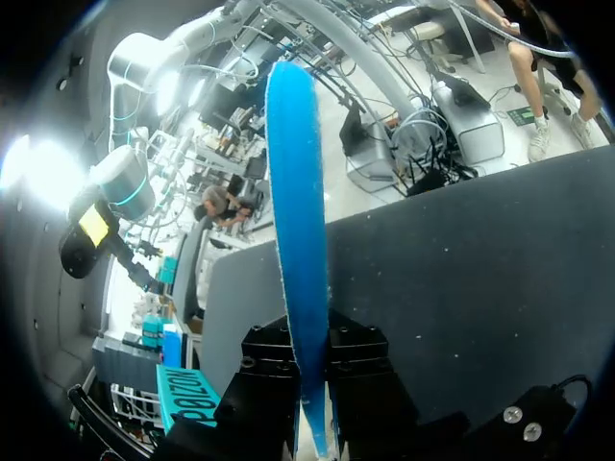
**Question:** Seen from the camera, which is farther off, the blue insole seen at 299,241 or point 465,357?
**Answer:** Point 465,357.

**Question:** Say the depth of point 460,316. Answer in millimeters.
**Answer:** 119 mm.

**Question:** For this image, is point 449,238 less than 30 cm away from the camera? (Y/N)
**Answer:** Y.

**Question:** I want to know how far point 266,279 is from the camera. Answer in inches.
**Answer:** 13.4 in.

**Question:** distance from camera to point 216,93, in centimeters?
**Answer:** 150.2 cm.

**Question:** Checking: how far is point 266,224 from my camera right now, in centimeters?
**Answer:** 197.0 cm.

